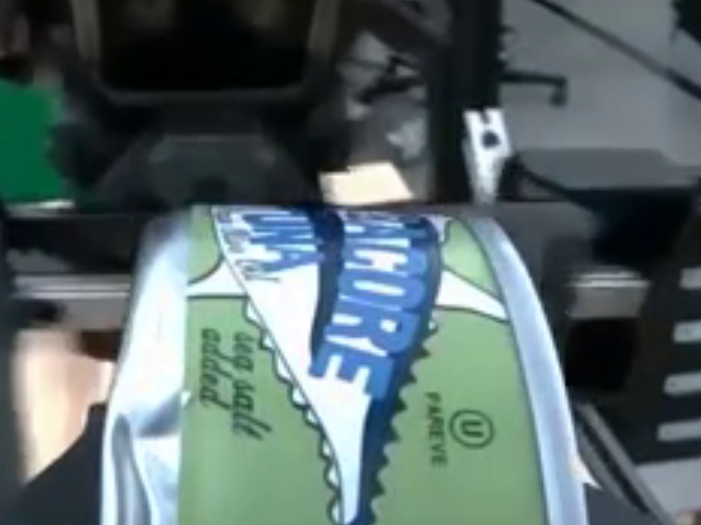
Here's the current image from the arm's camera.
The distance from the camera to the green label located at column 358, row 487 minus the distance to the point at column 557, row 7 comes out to -170.9 inches.
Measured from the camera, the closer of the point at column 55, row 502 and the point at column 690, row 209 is the point at column 55, row 502.
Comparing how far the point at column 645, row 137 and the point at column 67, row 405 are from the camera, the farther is the point at column 645, row 137.
